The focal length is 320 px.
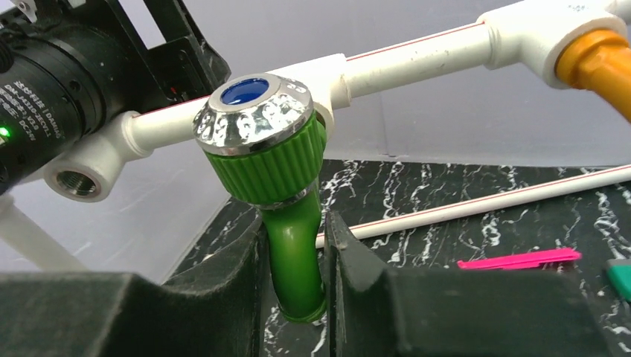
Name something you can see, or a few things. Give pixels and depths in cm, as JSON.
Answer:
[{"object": "empty threaded fitting", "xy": [77, 182], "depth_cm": 20.2}, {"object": "orange faucet", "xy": [596, 63], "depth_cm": 14.9}]

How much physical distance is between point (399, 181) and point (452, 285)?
0.655 metres

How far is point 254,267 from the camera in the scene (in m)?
0.091

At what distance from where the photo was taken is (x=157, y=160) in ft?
2.177

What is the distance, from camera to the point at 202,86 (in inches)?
9.12

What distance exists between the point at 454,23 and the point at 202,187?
62.5cm

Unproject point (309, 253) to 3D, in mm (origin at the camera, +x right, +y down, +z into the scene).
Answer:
(-3, 27, 121)

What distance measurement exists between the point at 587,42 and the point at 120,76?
257mm

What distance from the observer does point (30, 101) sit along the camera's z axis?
0.499ft

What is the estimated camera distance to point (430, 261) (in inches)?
20.21

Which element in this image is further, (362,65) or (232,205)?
(232,205)

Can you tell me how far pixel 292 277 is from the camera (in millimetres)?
119

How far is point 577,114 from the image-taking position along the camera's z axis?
0.538m

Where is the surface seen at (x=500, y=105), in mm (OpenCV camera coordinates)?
(331, -137, 575)

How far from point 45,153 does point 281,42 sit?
563 millimetres

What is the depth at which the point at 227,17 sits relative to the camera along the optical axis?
66.0cm

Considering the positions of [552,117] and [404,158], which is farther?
[404,158]

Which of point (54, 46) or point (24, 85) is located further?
point (54, 46)
